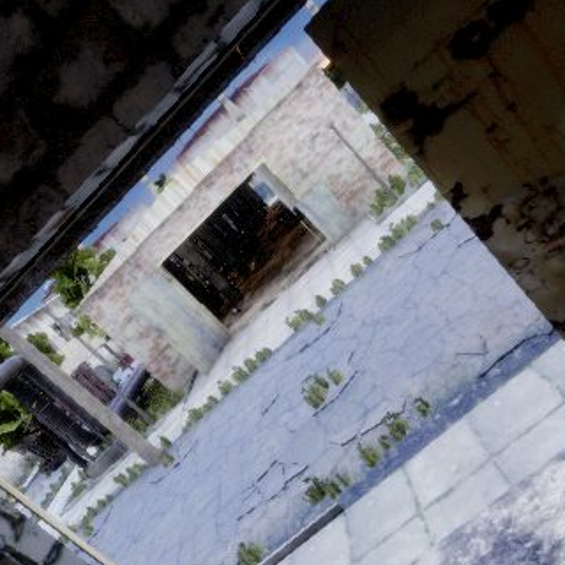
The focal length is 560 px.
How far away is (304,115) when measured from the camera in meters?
20.5

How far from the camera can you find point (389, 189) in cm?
1900

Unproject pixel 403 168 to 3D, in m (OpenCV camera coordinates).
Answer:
(4.42, -4.03, 20.87)

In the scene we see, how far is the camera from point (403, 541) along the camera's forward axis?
586 cm

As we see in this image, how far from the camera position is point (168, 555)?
10396 mm

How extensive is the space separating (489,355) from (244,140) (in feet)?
49.6

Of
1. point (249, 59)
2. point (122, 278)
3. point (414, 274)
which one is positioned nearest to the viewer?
point (249, 59)

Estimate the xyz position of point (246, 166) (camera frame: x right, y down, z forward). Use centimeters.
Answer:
(-127, -406, 2093)

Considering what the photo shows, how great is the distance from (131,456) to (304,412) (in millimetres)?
11363

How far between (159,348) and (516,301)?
16.9 m

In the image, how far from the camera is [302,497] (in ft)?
25.4

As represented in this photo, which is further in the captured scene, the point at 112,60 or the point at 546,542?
the point at 546,542

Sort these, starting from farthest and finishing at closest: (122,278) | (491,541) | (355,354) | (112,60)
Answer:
(122,278), (355,354), (491,541), (112,60)

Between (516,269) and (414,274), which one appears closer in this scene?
(516,269)

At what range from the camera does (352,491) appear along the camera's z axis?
7.38 m

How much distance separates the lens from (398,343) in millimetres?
10027

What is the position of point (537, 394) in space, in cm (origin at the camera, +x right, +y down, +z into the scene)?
(285, 127, 612)

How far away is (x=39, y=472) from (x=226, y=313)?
20.8 metres

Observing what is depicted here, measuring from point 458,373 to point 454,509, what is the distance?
7.91 feet

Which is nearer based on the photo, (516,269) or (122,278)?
(516,269)

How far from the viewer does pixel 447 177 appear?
13.3ft

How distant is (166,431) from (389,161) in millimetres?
12311

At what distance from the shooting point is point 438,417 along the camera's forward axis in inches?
284
